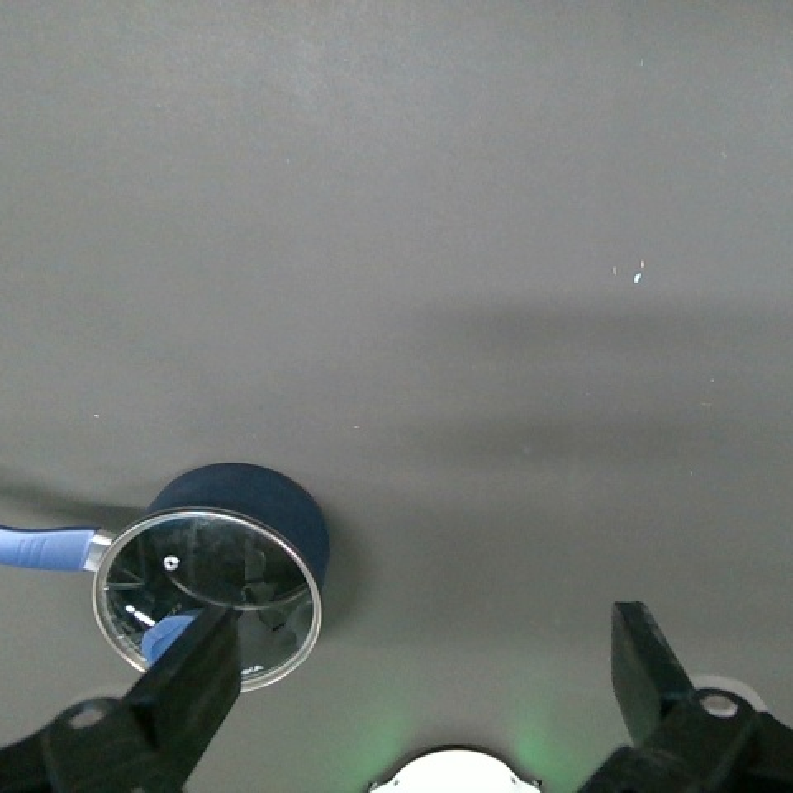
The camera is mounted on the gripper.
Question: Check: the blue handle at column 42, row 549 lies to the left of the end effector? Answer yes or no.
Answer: yes

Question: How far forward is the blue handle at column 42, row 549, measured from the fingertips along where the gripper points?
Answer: 29.9 centimetres forward.

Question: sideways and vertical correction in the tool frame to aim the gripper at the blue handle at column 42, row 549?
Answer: 30.5 centimetres left / 7.2 centimetres down.

